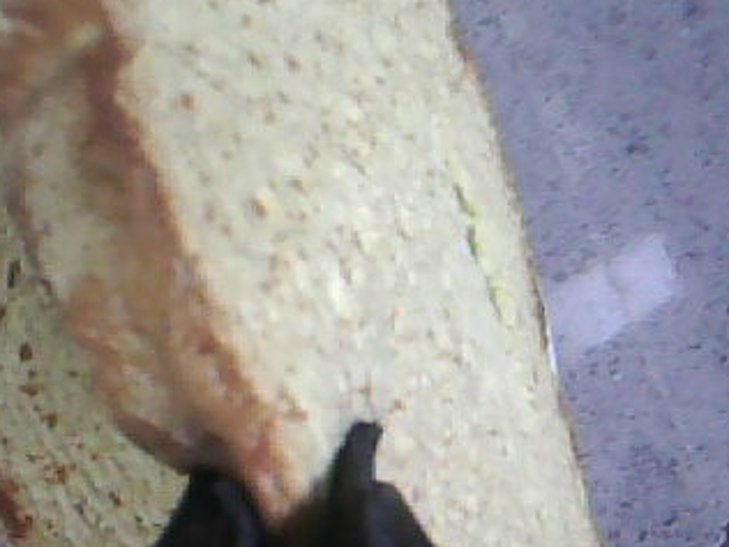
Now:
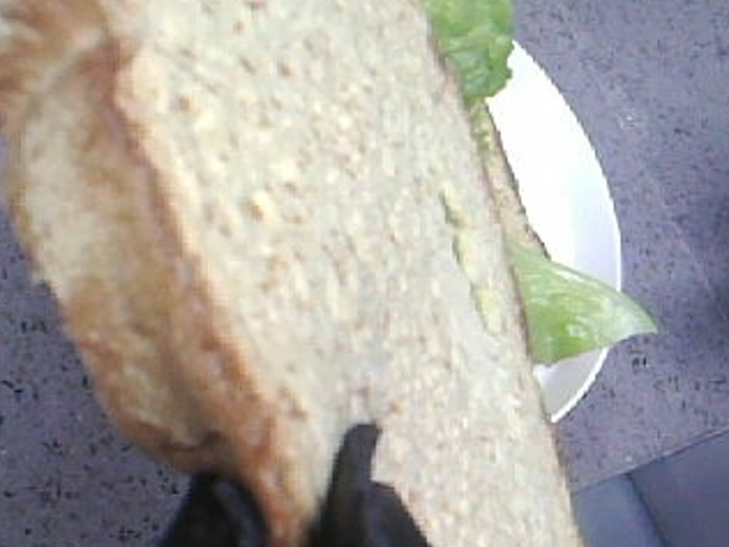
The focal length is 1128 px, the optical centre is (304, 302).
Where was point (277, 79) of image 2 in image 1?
moved
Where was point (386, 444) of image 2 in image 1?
moved
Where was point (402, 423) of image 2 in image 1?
moved
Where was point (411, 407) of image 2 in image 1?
moved
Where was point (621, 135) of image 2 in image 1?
[560, 168]
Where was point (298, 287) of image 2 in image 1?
moved
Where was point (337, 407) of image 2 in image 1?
moved
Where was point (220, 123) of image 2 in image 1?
moved
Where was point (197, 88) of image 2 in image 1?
moved
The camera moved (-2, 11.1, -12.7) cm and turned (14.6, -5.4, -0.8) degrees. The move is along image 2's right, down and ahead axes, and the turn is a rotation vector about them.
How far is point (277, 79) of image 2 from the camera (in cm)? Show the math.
Match in image 1: it moved, so can't triangulate
Depth ≈ 12.6 cm
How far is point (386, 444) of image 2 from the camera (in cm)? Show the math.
Match in image 1: it moved, so can't triangulate
Depth ≈ 13.2 cm
